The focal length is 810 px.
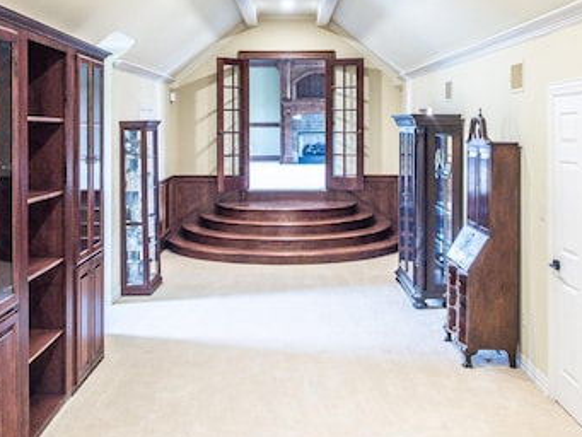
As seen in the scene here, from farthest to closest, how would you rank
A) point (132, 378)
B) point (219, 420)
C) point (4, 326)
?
1. point (132, 378)
2. point (219, 420)
3. point (4, 326)

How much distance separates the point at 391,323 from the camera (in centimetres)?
705

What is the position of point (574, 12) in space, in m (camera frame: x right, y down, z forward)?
(1.52, -1.10, 4.39)

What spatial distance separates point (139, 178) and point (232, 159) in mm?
3740

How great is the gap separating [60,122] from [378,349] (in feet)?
9.68

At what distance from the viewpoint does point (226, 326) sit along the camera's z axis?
6.95 metres

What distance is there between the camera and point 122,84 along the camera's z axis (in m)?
8.39

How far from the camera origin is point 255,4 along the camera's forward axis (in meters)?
10.1

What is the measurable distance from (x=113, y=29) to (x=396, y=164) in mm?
5995

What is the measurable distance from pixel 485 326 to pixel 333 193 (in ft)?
21.2

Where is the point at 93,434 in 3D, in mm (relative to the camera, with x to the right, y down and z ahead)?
(-1085, 1183, 4381)

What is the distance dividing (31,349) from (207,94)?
7.92 meters

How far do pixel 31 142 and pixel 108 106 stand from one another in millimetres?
2763

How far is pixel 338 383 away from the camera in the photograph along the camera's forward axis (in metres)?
5.34

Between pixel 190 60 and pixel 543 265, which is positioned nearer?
pixel 543 265

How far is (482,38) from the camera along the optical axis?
641 cm

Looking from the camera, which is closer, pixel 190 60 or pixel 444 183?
pixel 444 183

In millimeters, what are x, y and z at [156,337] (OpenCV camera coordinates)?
(-1107, 975, 6598)

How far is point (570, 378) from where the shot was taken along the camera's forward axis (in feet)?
15.2

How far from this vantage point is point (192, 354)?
6.07 meters

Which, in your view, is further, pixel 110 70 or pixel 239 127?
pixel 239 127

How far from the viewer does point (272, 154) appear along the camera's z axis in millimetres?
20469

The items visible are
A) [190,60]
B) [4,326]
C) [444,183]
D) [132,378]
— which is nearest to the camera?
[4,326]
